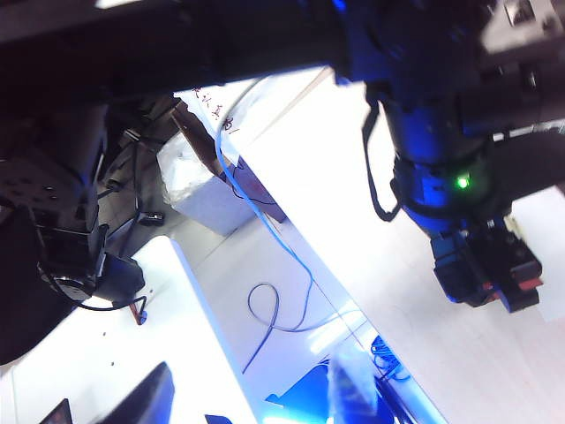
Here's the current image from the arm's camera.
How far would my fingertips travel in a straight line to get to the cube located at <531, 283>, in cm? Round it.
Approx. 21 cm
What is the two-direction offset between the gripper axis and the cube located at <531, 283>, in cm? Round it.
15 cm right, 8 cm down
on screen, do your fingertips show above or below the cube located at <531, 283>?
Below
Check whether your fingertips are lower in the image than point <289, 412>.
No
